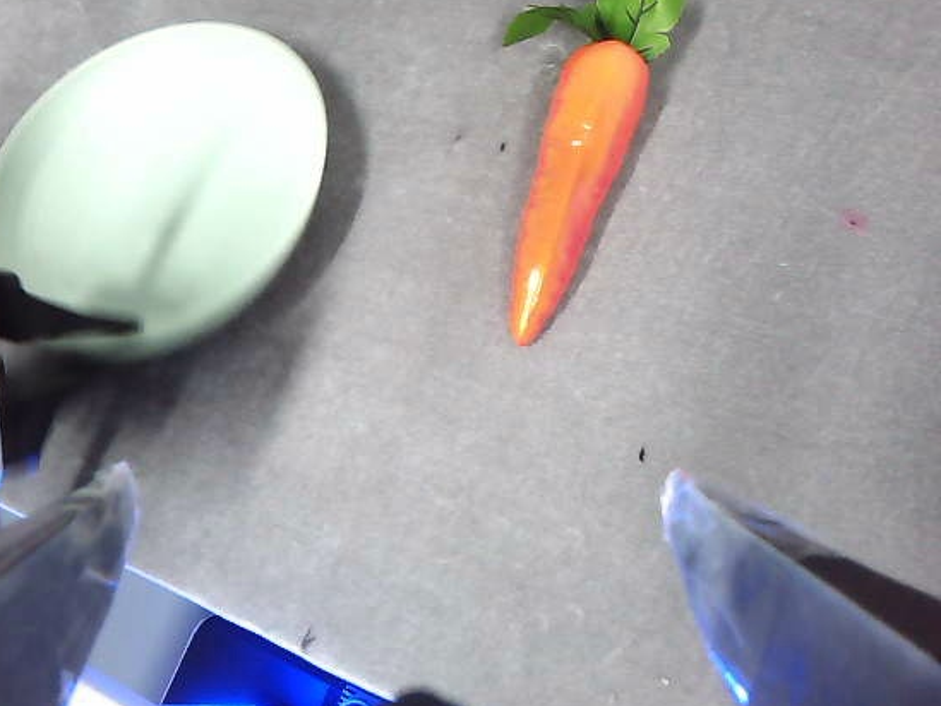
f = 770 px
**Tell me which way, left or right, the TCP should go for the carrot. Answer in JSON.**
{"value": "right"}

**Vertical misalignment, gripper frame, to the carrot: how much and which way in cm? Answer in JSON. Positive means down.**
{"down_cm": -4.5}

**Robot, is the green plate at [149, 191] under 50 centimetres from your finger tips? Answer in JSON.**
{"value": true}

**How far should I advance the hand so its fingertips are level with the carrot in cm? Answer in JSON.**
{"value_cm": 23.5}

